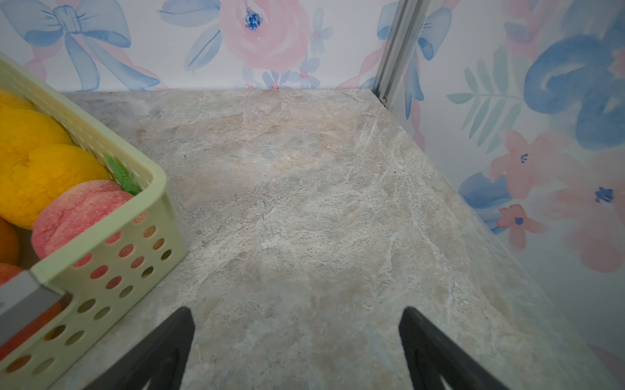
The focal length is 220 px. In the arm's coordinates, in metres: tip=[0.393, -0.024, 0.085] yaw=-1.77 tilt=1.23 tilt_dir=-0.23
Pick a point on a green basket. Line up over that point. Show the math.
Green basket: at (55, 347)
Going straight down, the gripper lands at: (291, 357)
Offset right in the picture ≈ -0.131 m
Offset up in the picture ≈ -0.003 m
Picture right, in the arm's axes = (cos(yaw), sin(yaw)) = (cos(-1.77), sin(-1.77)) = (-0.198, -0.980)
Picture up, in the arm's axes = (-sin(yaw), cos(yaw)) = (0.980, -0.198)
Move = offset right · picture right + offset up · picture up = -0.131 · (-0.198, -0.980) + (-0.003) · (0.980, -0.198) = (0.023, 0.129) m
Target = tip + move = (0.393, -0.024) + (0.023, 0.129) = (0.416, 0.105) m
Length of the move = √(0.023² + 0.129²) = 0.131 m
Lined up already (within 0.02 m)? 0.131 ≥ 0.02, so no
